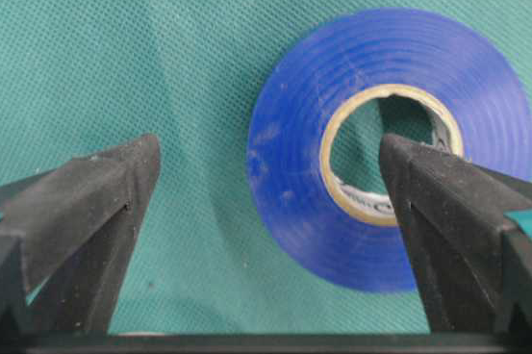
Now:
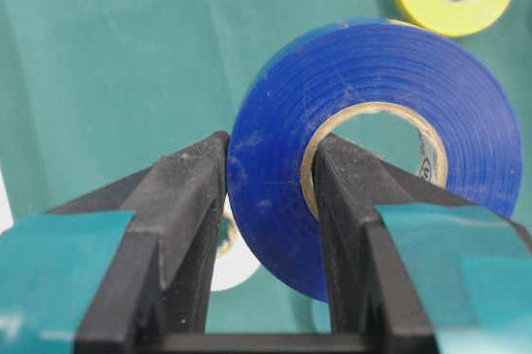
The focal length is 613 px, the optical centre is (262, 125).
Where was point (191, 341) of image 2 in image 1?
on the gripper
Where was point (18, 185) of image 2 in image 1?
out of view
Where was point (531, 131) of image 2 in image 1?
out of view
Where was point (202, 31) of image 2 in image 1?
[121, 22]
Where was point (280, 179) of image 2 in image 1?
moved
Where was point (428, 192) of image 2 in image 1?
on the gripper
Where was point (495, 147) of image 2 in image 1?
moved
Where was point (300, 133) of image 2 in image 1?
moved
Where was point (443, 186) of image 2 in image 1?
moved
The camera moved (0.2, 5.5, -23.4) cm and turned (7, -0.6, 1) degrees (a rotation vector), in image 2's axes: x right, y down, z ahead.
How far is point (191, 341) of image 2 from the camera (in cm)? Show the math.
Match in image 1: it moves with the camera, so can't triangulate
Depth ≈ 7.7 cm
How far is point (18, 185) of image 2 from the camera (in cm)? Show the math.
Match in image 1: out of view, so can't triangulate
Depth ≈ 40.7 cm
